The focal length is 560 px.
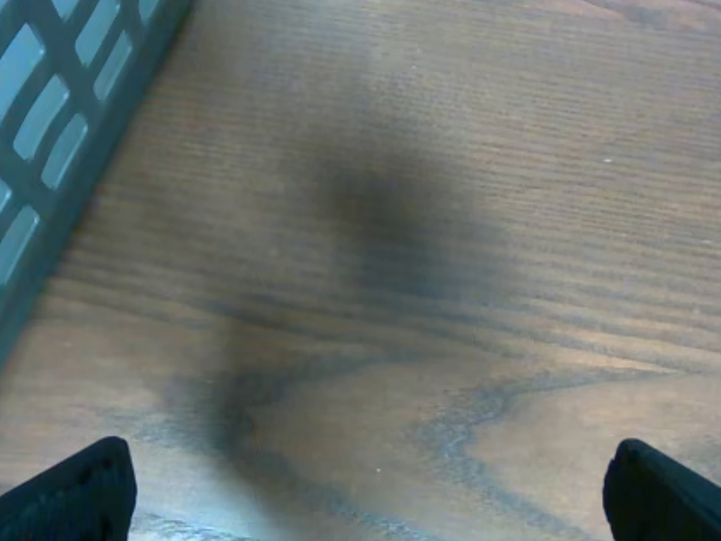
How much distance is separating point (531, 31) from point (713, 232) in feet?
0.427

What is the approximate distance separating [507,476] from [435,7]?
220 millimetres

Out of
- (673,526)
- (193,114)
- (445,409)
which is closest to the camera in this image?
(673,526)

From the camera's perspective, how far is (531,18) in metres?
0.279

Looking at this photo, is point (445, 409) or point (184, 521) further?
point (445, 409)

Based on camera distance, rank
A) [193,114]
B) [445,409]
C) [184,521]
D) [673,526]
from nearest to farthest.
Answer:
1. [673,526]
2. [184,521]
3. [445,409]
4. [193,114]

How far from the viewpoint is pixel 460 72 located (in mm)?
266

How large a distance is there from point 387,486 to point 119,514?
0.452 ft

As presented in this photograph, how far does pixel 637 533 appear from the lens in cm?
8.4

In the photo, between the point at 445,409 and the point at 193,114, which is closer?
the point at 445,409

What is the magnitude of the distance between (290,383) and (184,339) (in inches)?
1.78

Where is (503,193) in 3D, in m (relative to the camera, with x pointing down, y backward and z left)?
(-0.035, -0.250, -0.064)

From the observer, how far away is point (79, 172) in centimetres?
20.3

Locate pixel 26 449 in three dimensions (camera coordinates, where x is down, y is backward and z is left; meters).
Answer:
(0.065, -0.202, 0.121)

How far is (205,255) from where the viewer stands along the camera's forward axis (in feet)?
0.750

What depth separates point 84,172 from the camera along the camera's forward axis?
208mm

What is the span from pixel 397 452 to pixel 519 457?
4.9cm

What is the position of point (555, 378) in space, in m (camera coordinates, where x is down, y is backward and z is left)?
(0.045, -0.230, -0.081)

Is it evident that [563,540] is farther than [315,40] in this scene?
No

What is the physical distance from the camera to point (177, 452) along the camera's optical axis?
0.681 feet

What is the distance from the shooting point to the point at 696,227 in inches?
10.04

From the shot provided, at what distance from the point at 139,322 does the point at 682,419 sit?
22.5 cm

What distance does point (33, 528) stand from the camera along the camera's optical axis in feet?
0.226
